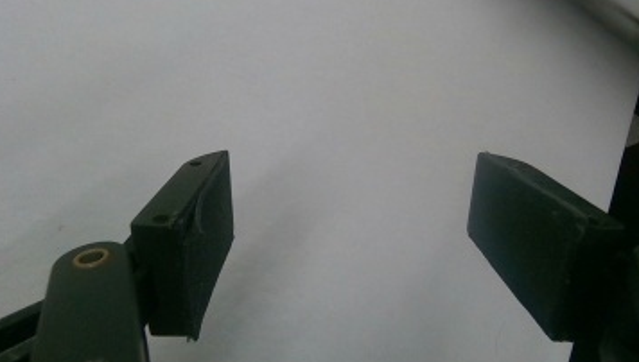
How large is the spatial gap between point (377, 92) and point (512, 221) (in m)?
0.13

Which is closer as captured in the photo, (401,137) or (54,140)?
(54,140)

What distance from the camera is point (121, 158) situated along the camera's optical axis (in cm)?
14.9

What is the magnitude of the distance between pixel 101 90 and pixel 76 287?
124 mm

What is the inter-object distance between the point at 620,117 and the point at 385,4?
18.5 centimetres

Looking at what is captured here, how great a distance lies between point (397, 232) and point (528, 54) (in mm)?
187

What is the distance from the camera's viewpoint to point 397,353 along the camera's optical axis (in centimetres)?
15.1

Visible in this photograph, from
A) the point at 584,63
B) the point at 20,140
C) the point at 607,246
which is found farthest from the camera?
the point at 584,63

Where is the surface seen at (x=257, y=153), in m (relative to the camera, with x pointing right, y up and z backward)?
(-0.027, 0.012, -0.170)

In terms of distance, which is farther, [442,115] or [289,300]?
[442,115]

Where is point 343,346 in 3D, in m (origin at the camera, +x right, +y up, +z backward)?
(0.009, -0.061, -0.145)

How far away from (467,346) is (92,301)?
149 mm

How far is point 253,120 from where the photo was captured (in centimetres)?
17.7

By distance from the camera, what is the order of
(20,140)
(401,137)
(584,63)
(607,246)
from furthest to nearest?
(584,63) > (401,137) > (20,140) > (607,246)

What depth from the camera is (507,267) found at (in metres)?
0.09

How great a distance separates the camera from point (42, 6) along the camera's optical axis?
0.17m

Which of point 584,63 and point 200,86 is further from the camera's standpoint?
point 584,63

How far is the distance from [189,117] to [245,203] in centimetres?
4.6

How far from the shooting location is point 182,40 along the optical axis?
0.604 ft

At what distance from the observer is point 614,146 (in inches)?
10.13

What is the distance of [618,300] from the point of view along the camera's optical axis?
0.07m

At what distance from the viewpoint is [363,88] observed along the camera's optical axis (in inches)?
8.18

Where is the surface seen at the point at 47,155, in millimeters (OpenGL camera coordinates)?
(-100, 10, -141)
